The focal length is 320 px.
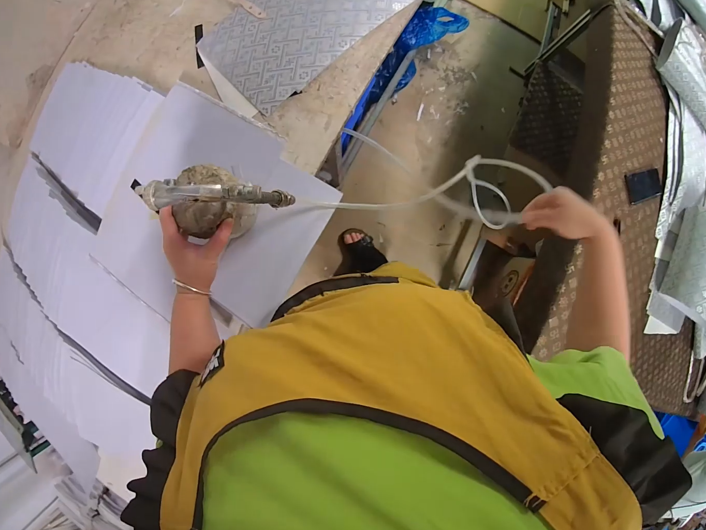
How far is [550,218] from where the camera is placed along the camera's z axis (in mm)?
383

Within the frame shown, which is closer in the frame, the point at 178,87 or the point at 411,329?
the point at 411,329

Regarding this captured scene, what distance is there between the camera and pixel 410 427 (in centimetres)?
17.4

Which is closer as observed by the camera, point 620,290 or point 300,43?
point 620,290

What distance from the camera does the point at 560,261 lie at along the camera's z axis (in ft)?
1.980

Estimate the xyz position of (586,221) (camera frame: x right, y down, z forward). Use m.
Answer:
(0.311, -0.052, 0.339)

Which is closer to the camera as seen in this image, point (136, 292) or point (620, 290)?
point (620, 290)

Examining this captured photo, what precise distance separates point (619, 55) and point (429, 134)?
840mm

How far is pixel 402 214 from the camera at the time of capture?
1.251 m

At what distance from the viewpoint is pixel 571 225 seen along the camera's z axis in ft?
1.155

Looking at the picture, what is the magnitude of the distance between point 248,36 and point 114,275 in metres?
0.537

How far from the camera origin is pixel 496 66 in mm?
1188

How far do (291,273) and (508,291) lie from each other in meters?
0.804

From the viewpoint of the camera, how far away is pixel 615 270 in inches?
12.00

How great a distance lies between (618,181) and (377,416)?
75.6 centimetres

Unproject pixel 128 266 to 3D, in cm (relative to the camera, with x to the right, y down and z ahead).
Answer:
(-42.2, 1.1, 49.1)

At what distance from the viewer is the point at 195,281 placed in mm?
388

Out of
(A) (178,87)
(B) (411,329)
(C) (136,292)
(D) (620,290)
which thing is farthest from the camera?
(C) (136,292)

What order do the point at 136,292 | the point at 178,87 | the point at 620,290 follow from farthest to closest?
the point at 136,292, the point at 178,87, the point at 620,290

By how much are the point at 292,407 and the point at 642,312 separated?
88.3 cm

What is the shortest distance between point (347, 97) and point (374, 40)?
0.456 feet

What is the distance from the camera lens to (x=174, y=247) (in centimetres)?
36.9

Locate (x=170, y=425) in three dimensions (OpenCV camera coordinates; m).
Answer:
(-0.168, 0.151, 0.232)
